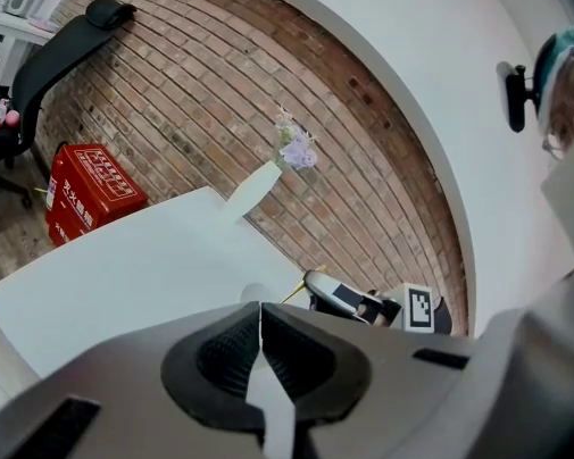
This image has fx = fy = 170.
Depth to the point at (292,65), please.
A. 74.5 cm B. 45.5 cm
B
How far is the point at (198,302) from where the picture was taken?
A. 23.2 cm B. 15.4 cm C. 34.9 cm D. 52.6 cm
A
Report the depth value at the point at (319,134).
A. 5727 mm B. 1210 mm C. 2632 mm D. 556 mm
D
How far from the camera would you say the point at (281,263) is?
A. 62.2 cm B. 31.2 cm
A
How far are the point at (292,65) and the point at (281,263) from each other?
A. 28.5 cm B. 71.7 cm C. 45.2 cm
B
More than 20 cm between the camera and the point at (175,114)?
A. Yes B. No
A
